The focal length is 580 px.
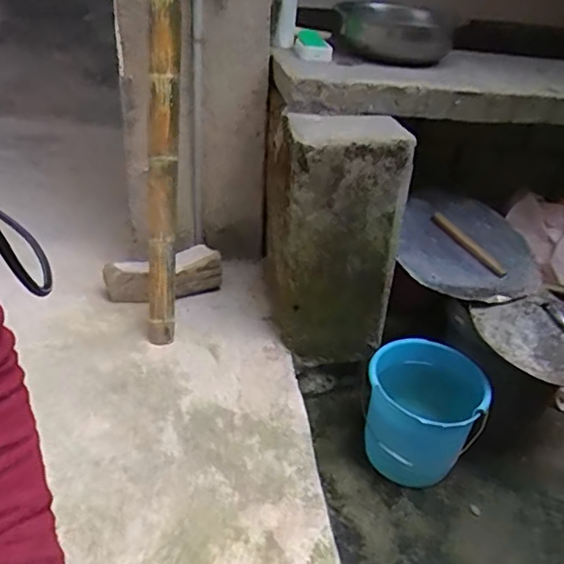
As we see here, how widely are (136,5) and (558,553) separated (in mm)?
1595

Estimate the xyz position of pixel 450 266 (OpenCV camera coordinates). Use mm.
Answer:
(483, -45, 1654)

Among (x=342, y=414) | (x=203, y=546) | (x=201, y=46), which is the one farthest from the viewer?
(x=342, y=414)

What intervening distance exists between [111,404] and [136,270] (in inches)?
19.00

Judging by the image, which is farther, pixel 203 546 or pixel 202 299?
pixel 202 299

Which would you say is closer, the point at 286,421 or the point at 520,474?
the point at 286,421

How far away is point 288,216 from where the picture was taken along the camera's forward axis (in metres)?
1.39

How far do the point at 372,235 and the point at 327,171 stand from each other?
0.24 metres

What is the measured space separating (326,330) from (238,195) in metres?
0.50

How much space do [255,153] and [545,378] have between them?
0.97 metres

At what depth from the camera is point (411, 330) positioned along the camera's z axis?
161.4 centimetres

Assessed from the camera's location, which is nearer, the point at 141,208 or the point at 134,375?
the point at 134,375

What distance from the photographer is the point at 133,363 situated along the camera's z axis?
1.42m

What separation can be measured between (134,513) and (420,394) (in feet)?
2.39

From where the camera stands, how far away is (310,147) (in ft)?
4.21

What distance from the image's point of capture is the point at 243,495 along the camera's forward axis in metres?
1.14

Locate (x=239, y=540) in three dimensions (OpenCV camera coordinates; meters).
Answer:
(-0.077, 0.470, 1.046)

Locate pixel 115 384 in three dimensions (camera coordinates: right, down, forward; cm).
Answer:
(-38.5, 23.7, 133.0)

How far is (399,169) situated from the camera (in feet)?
4.31

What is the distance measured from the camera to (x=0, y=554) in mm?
296

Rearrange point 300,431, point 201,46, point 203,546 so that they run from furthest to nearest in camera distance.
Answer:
1. point 201,46
2. point 300,431
3. point 203,546

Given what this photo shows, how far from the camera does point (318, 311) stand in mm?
1483

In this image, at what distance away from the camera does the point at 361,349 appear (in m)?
1.57
